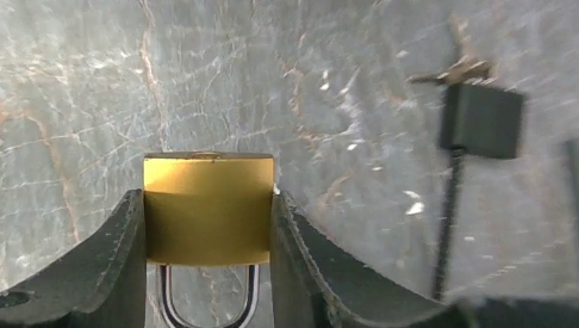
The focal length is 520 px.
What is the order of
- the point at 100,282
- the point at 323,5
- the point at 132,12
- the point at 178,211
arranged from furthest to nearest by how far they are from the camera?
the point at 323,5 > the point at 132,12 > the point at 178,211 > the point at 100,282

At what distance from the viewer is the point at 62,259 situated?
0.090 metres

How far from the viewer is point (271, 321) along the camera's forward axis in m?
0.237

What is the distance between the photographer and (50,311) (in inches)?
2.49

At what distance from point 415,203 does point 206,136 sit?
10.5 cm

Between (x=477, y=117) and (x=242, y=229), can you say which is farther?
(x=477, y=117)

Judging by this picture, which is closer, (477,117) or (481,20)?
(477,117)

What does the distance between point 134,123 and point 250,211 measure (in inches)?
4.32

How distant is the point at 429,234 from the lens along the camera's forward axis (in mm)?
258

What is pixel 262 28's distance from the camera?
0.245 metres

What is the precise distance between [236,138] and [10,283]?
11.8 cm

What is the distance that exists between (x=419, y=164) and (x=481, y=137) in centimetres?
3.0

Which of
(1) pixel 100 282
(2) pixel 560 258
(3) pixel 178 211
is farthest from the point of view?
(2) pixel 560 258

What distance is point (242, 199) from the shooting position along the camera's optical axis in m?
0.140

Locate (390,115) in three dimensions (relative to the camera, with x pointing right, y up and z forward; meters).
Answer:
(0.048, 0.024, 0.257)

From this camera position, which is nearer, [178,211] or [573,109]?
[178,211]

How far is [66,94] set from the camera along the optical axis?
22.0 centimetres

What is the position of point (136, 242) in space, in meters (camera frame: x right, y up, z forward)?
(-0.032, -0.016, 0.105)

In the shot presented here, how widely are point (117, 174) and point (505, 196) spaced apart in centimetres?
18.8

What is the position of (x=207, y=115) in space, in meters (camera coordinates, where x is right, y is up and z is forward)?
(-0.038, 0.023, 0.236)

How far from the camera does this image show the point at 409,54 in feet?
0.859

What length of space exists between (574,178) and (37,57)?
26.4 centimetres

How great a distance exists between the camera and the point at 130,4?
0.230 m
